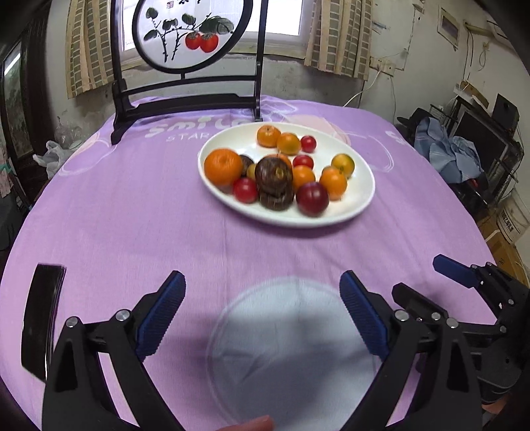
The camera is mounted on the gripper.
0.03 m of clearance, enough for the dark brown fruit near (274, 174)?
No.
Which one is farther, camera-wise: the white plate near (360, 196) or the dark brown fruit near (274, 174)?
The white plate.
